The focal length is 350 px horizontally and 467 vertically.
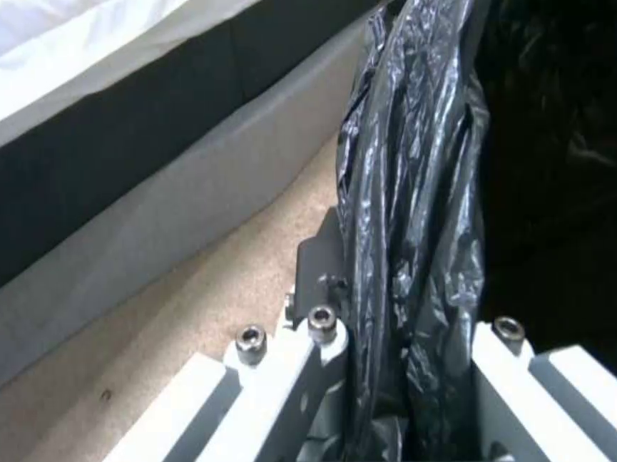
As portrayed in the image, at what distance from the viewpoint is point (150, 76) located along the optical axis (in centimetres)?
49.7

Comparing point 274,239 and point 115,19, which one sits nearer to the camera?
point 115,19

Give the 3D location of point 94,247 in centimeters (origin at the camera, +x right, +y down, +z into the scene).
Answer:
(-33.7, 2.0, 54.3)

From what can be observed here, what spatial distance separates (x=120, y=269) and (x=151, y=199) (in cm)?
10.9

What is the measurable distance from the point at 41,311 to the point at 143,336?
0.496ft

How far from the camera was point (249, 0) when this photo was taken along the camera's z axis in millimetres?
588

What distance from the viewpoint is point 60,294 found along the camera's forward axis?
53.8cm

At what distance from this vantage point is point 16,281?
0.48m

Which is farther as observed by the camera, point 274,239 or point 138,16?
point 274,239

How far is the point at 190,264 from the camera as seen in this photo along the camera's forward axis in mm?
666

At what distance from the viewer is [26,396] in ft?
1.72

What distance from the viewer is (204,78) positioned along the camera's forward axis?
0.57 meters

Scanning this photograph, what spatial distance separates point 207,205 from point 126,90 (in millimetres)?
219

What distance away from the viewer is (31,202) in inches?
16.55

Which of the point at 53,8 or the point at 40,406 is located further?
the point at 40,406

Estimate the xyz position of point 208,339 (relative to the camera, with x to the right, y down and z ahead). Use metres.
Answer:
(-0.157, 0.128, 0.545)

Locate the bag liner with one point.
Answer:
(406,262)

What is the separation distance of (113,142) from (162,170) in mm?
95
